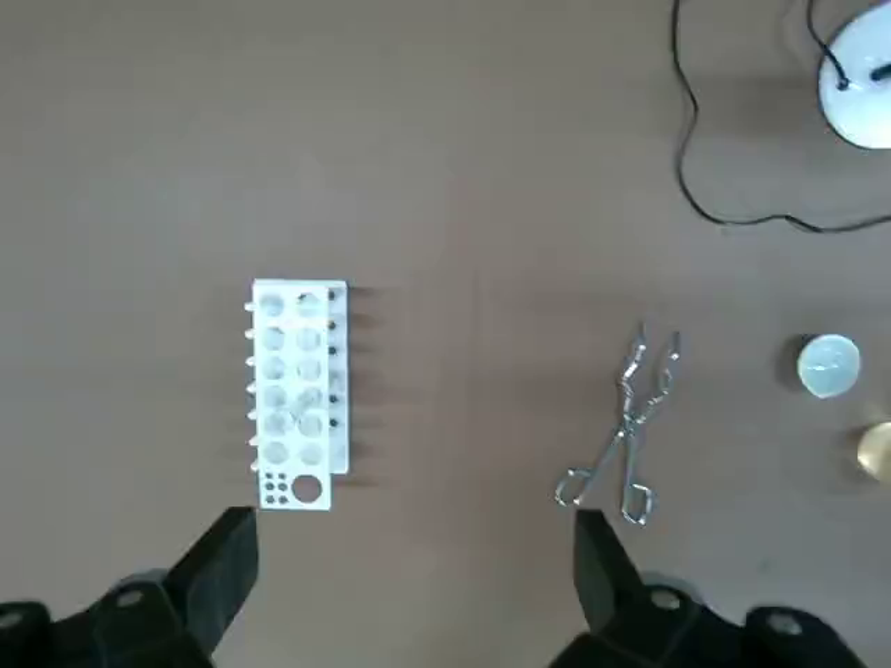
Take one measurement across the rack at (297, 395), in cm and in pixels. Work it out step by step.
Physical span ~ 22.8 cm
Opposite edges: (296, 280), (299, 509)
Apparent span = sqrt((299 - 296)**2 + (509 - 280)**2) = 229 px
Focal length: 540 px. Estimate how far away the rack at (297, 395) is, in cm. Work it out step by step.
Depth = focal length * physical span / apparent span = 540 * 22.8 / 229 = 53.8 cm
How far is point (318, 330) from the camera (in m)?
0.508
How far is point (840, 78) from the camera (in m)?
0.542
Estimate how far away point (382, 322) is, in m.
0.601
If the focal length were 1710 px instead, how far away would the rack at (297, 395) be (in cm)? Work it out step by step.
Depth = focal length * physical span / apparent span = 1710 * 22.8 / 229 = 170.3 cm
